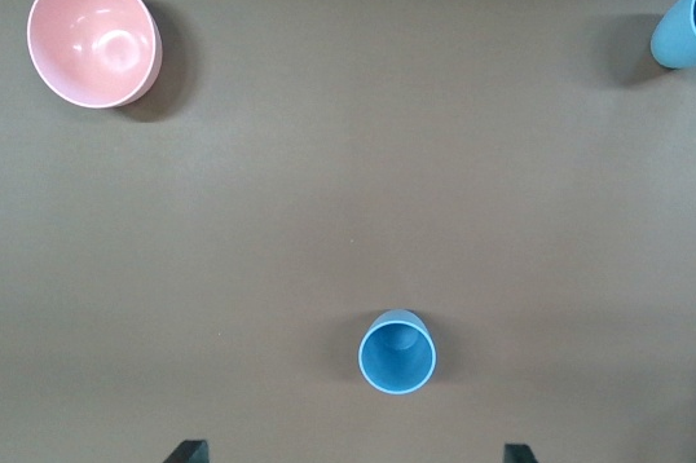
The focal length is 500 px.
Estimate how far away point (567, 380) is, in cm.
61.6
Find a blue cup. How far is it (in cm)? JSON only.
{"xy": [397, 352], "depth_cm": 59.9}
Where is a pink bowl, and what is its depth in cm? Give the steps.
Location: (93, 32)
Edge pixels: (32, 60), (152, 19)
Span in pixels = √((152 − 32)² + (60 − 19)²) = 127 px
True span ≈ 12.9 cm
Depth = focal length × true span / span in pixels = 500 × 12.9 / 127 = 50.8 cm
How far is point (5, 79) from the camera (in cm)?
57.6
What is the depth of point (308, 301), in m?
0.610
